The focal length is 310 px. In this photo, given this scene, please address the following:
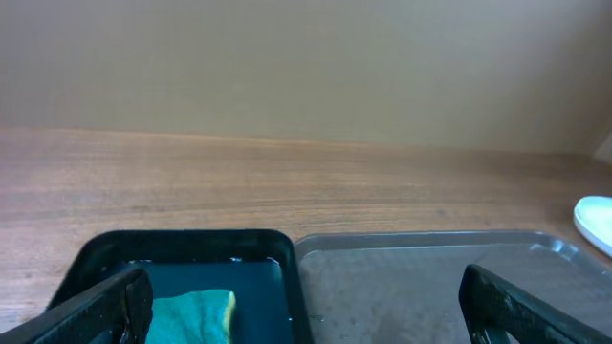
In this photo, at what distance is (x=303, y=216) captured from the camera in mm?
416

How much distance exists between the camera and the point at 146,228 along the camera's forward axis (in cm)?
35.1

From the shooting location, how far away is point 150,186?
0.421 meters

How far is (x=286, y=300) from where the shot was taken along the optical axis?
288 mm

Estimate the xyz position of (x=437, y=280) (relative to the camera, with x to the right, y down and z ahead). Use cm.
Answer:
(14.7, 12.1, 34.7)

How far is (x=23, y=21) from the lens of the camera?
0.431 meters

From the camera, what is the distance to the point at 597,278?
391 mm

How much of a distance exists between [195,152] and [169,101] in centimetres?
10.3

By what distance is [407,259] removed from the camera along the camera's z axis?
1.209 ft

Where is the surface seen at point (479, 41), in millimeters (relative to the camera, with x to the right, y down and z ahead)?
(342, -260, 607)

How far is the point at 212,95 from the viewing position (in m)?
0.547

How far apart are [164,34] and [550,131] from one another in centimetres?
90.5

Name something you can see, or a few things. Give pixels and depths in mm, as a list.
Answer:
- grey tray (402, 278): 341 mm
- sponge (196, 315): 233 mm

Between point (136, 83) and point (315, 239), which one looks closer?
point (315, 239)

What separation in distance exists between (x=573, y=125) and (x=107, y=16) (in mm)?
1043

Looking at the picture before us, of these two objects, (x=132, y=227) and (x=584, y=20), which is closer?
(x=132, y=227)

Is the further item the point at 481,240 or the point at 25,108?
the point at 25,108

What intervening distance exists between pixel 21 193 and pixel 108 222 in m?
0.123
